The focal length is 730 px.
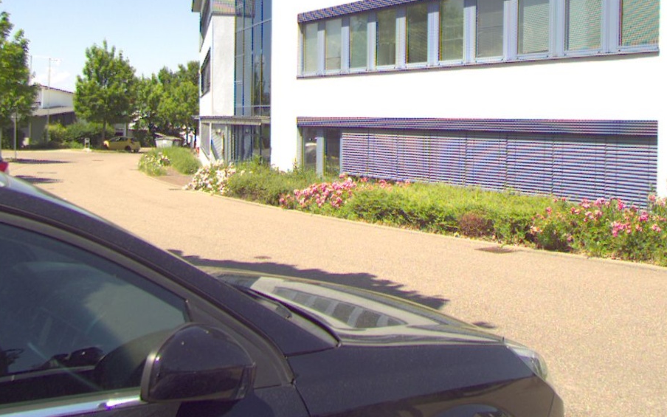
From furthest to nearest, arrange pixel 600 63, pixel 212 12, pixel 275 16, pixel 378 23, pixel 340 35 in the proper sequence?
pixel 212 12 → pixel 275 16 → pixel 340 35 → pixel 378 23 → pixel 600 63

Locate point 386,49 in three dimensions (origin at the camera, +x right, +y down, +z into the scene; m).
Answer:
(1.50, -4.37, 20.61)

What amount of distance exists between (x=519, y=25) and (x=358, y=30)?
239 inches

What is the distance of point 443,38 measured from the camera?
723 inches

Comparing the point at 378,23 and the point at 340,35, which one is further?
the point at 340,35

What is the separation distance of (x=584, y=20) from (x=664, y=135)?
294cm

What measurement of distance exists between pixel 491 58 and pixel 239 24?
17745mm

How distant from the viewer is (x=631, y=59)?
14.0 meters

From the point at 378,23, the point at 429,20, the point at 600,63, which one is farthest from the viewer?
the point at 378,23

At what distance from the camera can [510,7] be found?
1640cm

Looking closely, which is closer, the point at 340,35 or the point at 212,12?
the point at 340,35

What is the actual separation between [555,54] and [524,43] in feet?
4.43

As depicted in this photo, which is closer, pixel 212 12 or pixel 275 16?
pixel 275 16

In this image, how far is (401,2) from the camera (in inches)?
760

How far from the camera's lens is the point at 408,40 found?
21000 mm

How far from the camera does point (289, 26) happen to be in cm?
2352

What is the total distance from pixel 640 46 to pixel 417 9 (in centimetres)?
829

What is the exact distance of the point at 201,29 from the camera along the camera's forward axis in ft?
163

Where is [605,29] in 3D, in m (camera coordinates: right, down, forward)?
(5.38, -3.43, 14.54)

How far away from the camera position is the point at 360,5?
20517 millimetres

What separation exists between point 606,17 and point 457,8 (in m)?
4.24

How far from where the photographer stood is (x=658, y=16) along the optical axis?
13.8m

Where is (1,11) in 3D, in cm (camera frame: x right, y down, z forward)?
(-1812, -1028, 3828)
